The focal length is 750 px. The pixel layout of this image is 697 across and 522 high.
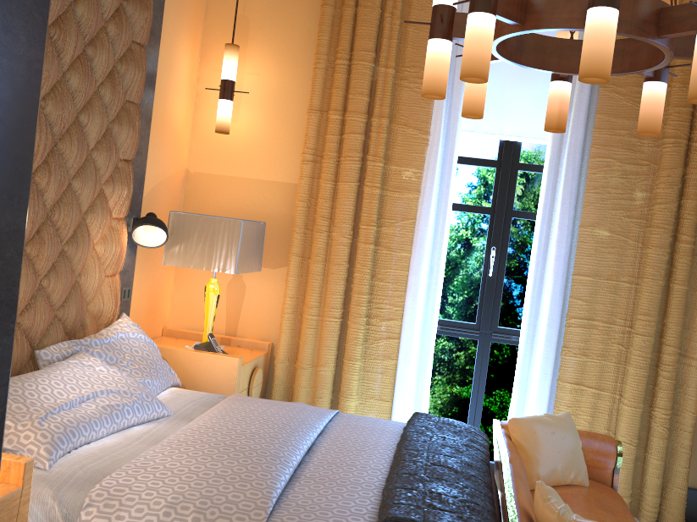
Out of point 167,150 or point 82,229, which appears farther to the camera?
point 167,150

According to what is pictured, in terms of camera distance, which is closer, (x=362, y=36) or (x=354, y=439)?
(x=354, y=439)

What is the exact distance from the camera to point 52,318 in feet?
10.9

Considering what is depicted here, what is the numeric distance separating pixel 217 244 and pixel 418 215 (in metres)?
1.19

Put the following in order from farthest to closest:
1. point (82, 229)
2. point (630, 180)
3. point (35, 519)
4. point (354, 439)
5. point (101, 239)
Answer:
point (630, 180)
point (101, 239)
point (82, 229)
point (354, 439)
point (35, 519)

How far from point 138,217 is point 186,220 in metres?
0.26

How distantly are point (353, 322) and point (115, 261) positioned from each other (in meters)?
1.40

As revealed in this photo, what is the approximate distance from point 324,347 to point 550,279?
4.49ft

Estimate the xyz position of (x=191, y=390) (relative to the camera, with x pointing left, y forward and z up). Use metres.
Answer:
(0.81, 3.88, -0.67)

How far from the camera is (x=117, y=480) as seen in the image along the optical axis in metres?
2.43

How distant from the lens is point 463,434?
132 inches

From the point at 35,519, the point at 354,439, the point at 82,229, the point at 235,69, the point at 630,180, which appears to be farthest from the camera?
the point at 235,69

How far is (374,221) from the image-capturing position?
440 cm

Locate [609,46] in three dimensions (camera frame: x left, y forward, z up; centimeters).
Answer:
(-73, 208, 60)

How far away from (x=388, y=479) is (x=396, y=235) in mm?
2014

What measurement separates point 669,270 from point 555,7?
7.82ft

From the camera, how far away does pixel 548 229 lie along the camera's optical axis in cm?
437

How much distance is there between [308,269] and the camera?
450 centimetres

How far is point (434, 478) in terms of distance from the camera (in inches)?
105

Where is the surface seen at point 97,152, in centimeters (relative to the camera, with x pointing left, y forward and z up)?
(116, 350, 50)

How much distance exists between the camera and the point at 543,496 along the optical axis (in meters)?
2.45

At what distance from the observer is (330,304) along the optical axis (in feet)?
14.5
